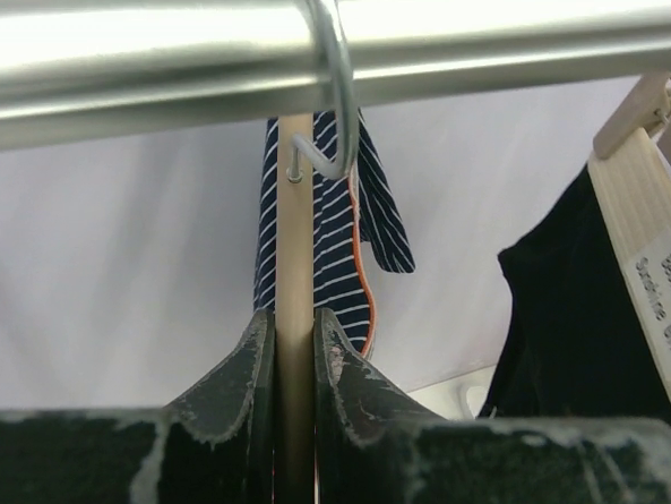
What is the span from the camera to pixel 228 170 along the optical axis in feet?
1.035

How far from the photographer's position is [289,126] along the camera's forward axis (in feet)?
0.430

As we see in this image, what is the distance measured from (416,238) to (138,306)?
239 mm

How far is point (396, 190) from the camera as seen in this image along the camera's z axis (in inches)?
15.27

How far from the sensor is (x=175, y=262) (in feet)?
1.140

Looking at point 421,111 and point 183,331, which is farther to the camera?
point 183,331

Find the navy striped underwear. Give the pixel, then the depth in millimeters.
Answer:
(334,245), 245 millimeters

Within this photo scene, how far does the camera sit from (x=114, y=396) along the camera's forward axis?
1.383 ft

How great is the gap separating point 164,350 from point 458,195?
0.281m

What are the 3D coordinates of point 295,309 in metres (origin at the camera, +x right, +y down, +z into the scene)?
(-0.010, 0.014, 0.121)

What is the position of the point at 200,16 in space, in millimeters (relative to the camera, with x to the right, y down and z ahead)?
(-23, -41, 83)

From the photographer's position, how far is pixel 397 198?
39.4 cm

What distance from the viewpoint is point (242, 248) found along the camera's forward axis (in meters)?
0.364

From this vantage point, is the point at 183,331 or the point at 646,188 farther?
the point at 183,331

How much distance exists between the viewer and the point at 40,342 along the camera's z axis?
13.66 inches

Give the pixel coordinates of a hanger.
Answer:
(295, 233)

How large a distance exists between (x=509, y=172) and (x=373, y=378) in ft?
1.221

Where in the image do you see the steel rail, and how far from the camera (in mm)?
(99,52), 79 mm

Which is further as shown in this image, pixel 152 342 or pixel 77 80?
pixel 152 342

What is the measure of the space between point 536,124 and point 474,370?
38.0 centimetres
